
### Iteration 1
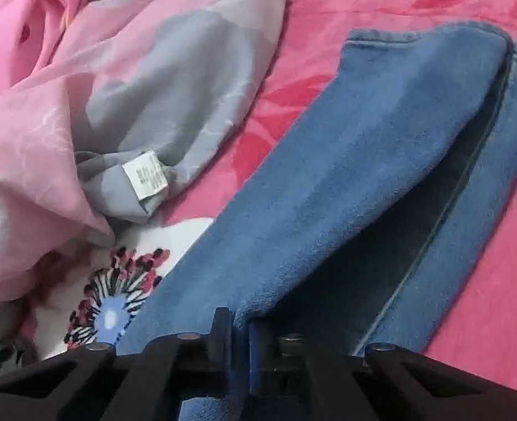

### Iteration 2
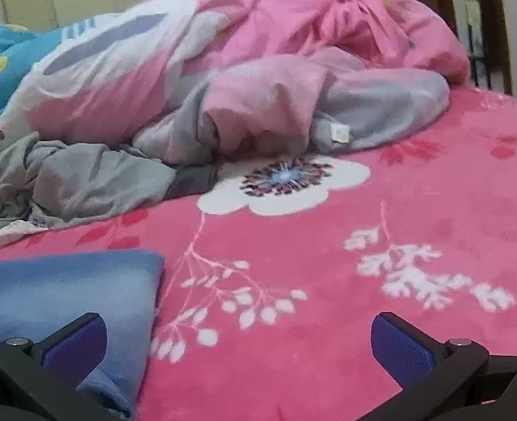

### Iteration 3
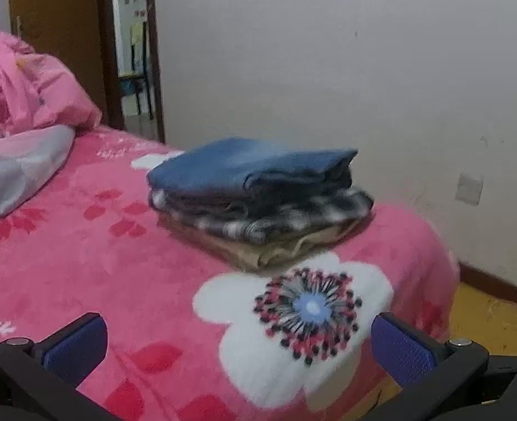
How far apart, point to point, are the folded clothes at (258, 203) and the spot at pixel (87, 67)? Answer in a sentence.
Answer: The folded clothes at (258, 203) and the spot at pixel (87, 67) are 2.606 m apart.
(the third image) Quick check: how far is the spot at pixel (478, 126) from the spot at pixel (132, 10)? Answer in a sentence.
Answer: The real-world distance between the spot at pixel (478, 126) and the spot at pixel (132, 10) is approximately 3.323 m.
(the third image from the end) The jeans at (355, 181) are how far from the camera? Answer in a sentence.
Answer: Relative to the camera, the jeans at (355, 181) sit at a depth of 0.177 m.
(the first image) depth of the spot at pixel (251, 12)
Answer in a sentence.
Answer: The distance between the lens and the spot at pixel (251, 12) is 0.383 m.
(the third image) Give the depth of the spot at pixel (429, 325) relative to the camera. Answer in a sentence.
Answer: The distance between the camera and the spot at pixel (429, 325) comes out to 0.572 m.
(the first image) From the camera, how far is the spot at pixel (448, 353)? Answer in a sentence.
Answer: The distance from the camera to the spot at pixel (448, 353) is 0.150 m.
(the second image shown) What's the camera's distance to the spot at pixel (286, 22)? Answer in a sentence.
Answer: The spot at pixel (286, 22) lies at roughly 0.874 m from the camera.
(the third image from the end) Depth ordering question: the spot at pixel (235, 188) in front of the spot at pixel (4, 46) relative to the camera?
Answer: yes
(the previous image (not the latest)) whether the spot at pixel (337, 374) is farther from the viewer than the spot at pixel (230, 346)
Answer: no
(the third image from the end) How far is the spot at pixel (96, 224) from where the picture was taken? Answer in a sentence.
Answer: The camera depth at the spot at pixel (96, 224) is 0.315 m.
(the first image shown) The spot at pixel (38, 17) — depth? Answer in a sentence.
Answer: From where the picture was taken, the spot at pixel (38, 17) is about 0.498 m away.
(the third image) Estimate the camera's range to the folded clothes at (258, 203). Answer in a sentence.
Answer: By my estimate, the folded clothes at (258, 203) are 0.505 m from the camera.
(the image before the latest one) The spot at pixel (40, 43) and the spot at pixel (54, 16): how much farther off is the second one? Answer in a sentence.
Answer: Compared with the spot at pixel (40, 43), the spot at pixel (54, 16) is farther from the lens by 1.282 m.
